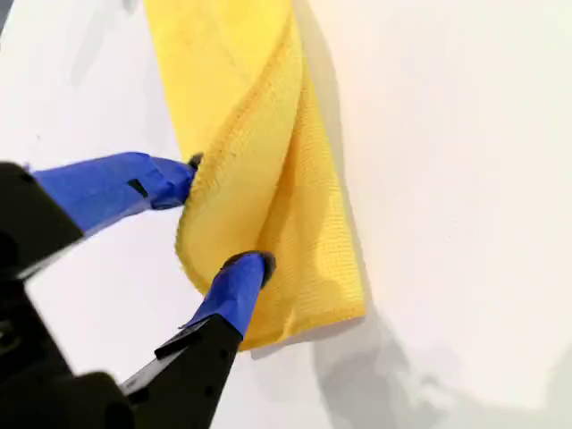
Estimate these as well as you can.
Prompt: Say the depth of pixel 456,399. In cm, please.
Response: 17.2

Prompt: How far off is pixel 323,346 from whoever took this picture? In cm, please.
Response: 21.3

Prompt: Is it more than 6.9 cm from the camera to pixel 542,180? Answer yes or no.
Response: yes

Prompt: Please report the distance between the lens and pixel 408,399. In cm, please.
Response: 18.5

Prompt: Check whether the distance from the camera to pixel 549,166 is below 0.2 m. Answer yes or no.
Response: yes

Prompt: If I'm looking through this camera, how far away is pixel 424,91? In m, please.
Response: 0.184

